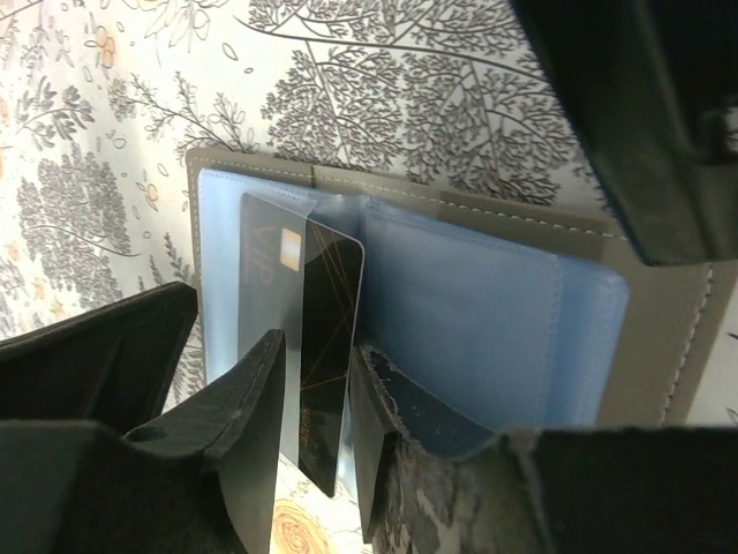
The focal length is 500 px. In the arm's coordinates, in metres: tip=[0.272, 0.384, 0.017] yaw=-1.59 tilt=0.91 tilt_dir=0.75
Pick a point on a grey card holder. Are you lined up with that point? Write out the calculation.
Grey card holder: at (679, 294)
Where the gripper would land if lowered straight down: (316, 343)
Offset right in the image ≈ 0.084 m
Offset up in the image ≈ 0.030 m
Image right, in the arm's axes = (cos(yaw), sin(yaw)) = (cos(-1.59), sin(-1.59)) = (-0.019, -1.000)
Image up, in the arm's axes = (-sin(yaw), cos(yaw)) = (1.000, -0.019)
Move = offset right * image right + offset up * image up = 0.084 * (-0.019, -1.000) + 0.030 * (1.000, -0.019) = (0.028, -0.085) m
Goal = tip + move = (0.272, 0.384) + (0.028, -0.085) = (0.300, 0.299) m
Distance to move = sqrt(0.028^2 + (-0.085)^2) = 0.089 m
Lined up (within 0.02 m)? 0.089 >= 0.02, so no
